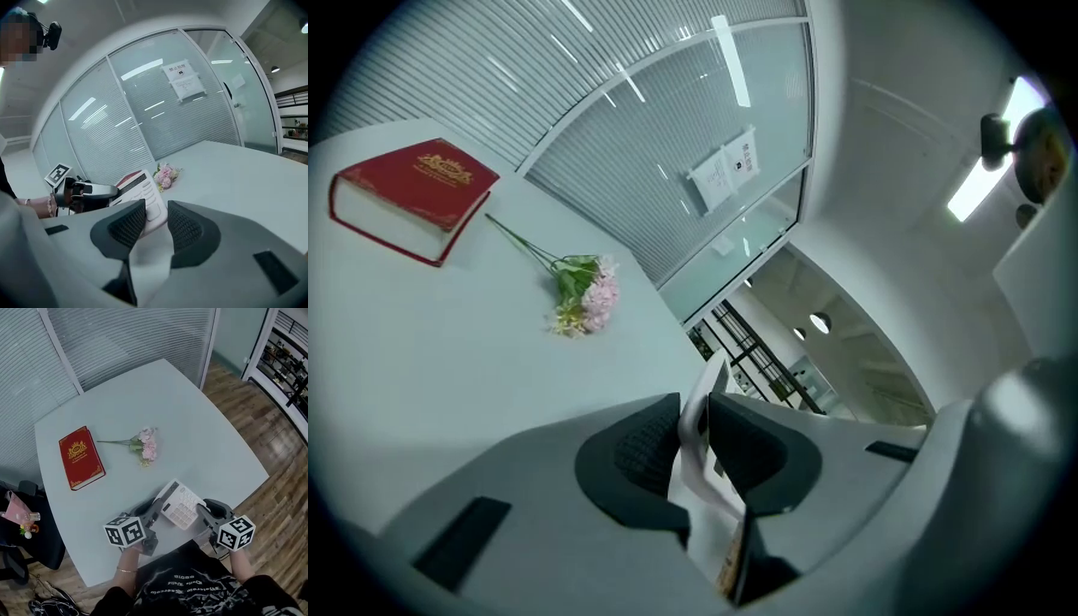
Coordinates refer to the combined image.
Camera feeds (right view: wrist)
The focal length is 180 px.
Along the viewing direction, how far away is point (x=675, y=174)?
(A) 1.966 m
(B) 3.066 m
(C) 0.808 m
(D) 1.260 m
(C)
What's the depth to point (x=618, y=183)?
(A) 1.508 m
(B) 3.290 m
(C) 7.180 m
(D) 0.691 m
(D)
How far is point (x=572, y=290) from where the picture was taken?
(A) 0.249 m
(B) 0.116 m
(A)
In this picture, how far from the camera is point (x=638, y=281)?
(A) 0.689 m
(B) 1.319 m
(A)
